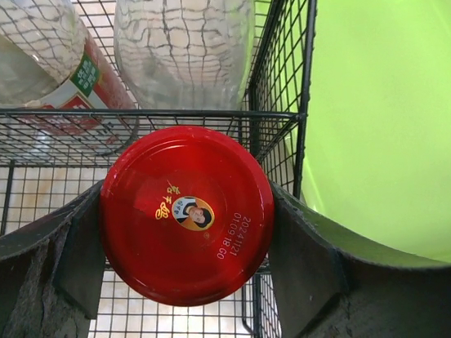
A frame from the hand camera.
How wide is the red-lidded jar at (186, 198) from the gripper's point of view?
a) 103 mm b) 62 mm

b

From the camera, how far is the red-lidded jar at (186, 198)?
a) 72 mm b) 115 mm

b

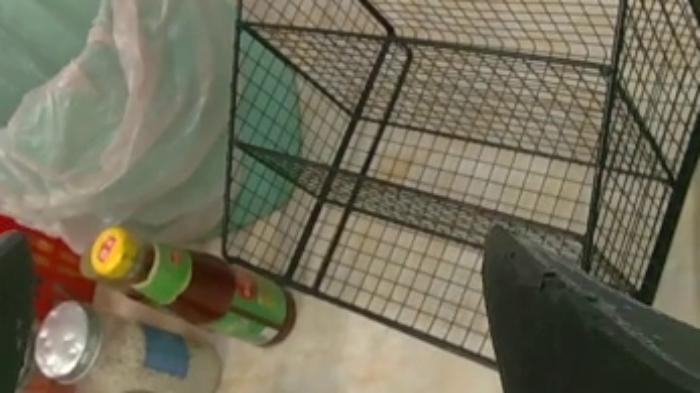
How wide is the small bottle at (220, 297) from the gripper's point of view?
a) 48 mm b) 22 mm c) 104 mm d) 10 mm

a

From the camera, how far is the silver-lidded jar at (107, 353)?
a) 572 mm b) 362 mm c) 145 mm d) 230 mm

a

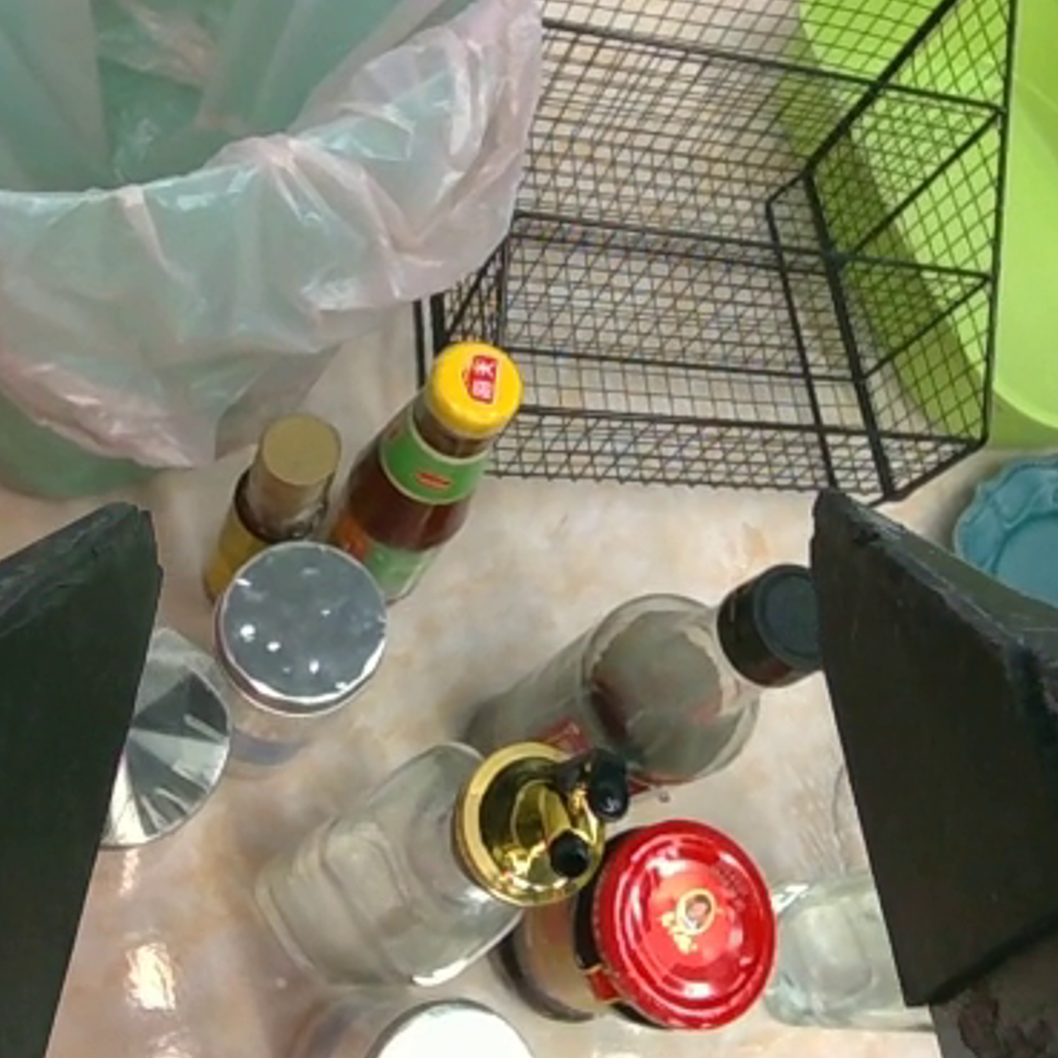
How wide is the silver-lidded jar at (299, 617) from the gripper's point of view?
a) 54 mm b) 88 mm

a

From the camera, how far is the silver-lidded jar at (299, 617)?
a) 376 mm b) 165 mm c) 568 mm d) 249 mm

a

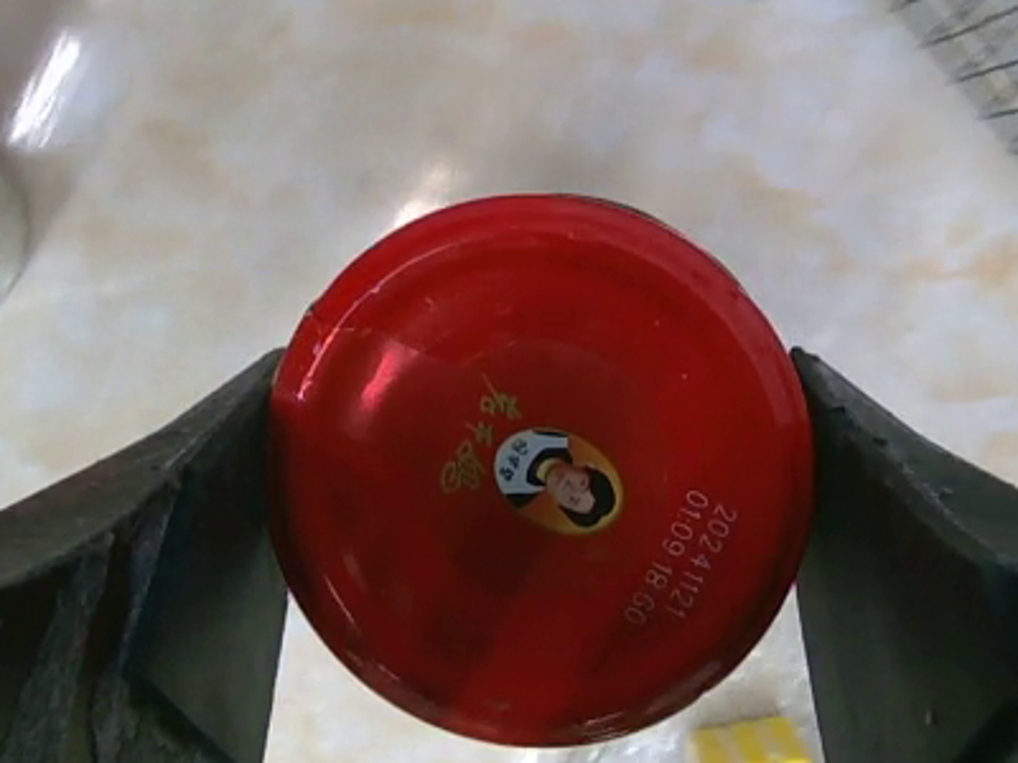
From the camera, how far is the red-lidded jar at (545, 451)?
a) 292 mm b) 72 mm c) 115 mm d) 183 mm

c

